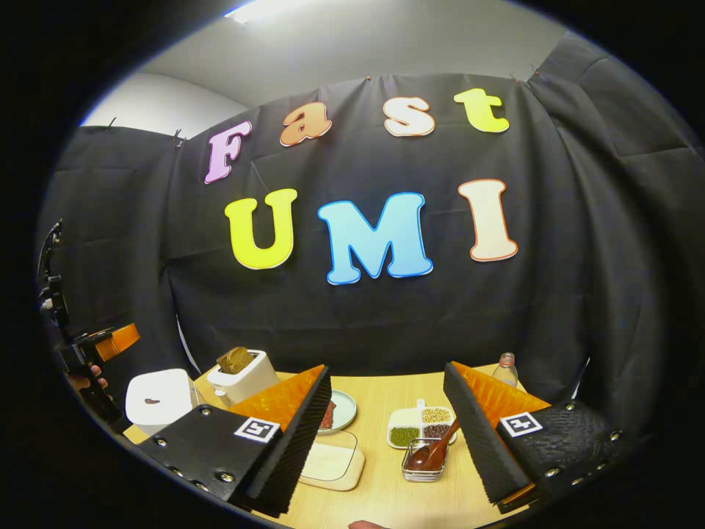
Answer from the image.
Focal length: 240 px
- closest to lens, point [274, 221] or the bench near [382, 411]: The bench near [382, 411]
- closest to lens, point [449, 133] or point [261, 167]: Point [449, 133]
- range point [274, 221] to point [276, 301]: 0.334 metres
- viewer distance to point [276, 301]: 0.849 metres
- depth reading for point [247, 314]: 0.880 metres
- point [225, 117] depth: 0.844 metres
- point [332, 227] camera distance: 0.789 metres
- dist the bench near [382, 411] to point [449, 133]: 1.038 metres
